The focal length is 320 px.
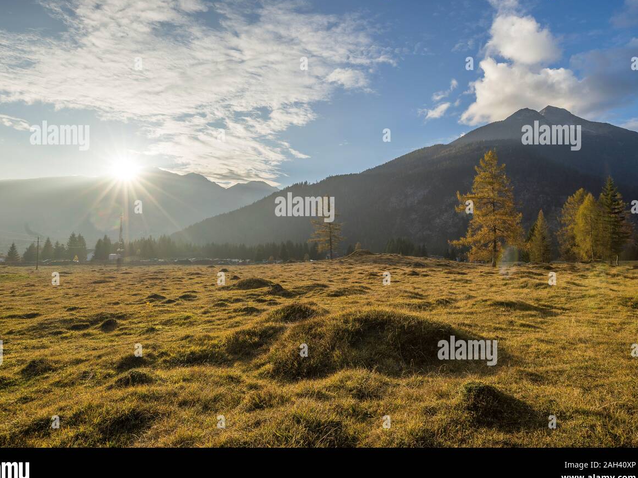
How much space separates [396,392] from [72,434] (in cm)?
725

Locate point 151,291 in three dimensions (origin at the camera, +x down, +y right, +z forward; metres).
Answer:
(4.91, -15.55, 28.57)

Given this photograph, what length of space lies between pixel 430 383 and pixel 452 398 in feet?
3.87

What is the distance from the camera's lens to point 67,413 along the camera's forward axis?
7.22m

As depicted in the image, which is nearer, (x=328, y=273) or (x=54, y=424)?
(x=54, y=424)

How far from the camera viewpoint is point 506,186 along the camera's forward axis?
38.2 metres

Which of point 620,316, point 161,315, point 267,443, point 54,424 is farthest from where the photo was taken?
point 161,315

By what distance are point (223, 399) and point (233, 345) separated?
4.37 m

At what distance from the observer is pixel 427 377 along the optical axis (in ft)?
30.3

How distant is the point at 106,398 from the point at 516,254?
67.4 meters

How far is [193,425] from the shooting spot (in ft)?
21.8

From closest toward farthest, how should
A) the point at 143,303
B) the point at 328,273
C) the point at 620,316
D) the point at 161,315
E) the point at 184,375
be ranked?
1. the point at 184,375
2. the point at 620,316
3. the point at 161,315
4. the point at 143,303
5. the point at 328,273

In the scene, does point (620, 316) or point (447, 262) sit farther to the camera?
point (447, 262)

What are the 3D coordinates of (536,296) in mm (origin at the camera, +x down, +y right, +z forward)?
(3568, 13441, 20360)

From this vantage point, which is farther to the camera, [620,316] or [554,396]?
[620,316]

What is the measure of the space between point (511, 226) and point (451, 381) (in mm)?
33828

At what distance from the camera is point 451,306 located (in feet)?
60.3

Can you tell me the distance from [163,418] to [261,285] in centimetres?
2064

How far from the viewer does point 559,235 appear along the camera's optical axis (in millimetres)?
76977

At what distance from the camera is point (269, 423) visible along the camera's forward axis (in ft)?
20.9

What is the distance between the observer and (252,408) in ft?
24.7

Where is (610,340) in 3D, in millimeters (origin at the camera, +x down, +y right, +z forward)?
(3605, 10245, 11720)

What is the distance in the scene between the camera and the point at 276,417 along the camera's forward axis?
6.63m
